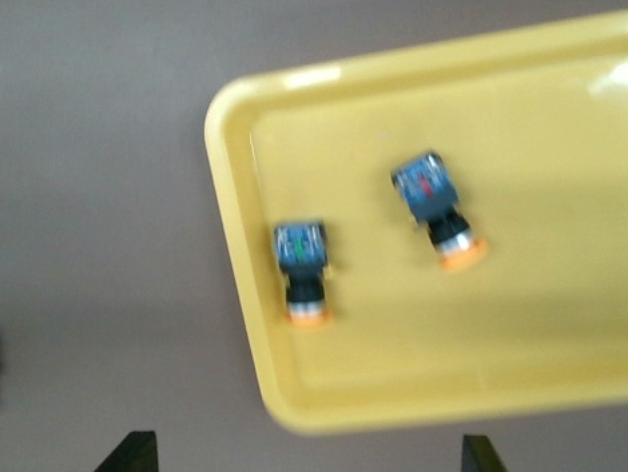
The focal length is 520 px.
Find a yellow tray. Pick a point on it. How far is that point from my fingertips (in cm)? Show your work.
Where the fingertips would meet: at (315, 445), depth ≈ 16.4 cm
Yellow tray: at (573, 129), depth ≈ 36.1 cm
Ahead = object depth - fingertip depth = 36.1 - 16.4 = 19.7 cm
Right of the fingertips ≈ 16.8 cm
Down from the fingertips ≈ -15.0 cm
Total distance = √(ahead² + right² + down²) = √(19.7² + 16.8² + (-15.0)²) = 29.9 cm
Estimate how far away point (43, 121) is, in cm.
39.0
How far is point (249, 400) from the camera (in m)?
0.435
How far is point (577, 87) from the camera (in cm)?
35.4
